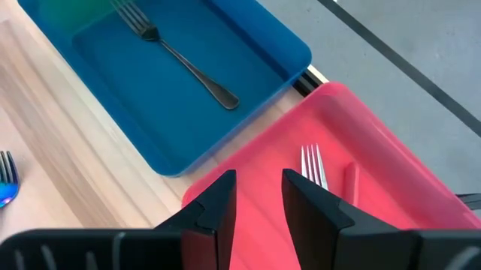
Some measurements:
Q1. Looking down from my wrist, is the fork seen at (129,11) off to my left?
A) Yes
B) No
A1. A

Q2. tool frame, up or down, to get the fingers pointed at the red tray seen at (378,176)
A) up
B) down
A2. B

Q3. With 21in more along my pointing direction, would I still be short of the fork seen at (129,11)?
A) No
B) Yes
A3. A

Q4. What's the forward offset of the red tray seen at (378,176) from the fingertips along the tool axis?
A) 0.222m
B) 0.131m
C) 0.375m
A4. B

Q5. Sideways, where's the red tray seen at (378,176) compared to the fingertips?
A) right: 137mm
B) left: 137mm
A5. A

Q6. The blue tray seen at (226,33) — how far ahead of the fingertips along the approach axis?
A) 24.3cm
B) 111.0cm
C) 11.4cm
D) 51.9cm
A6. A

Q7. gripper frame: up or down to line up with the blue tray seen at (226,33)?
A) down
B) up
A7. B

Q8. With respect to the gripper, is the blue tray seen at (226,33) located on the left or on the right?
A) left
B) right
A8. A

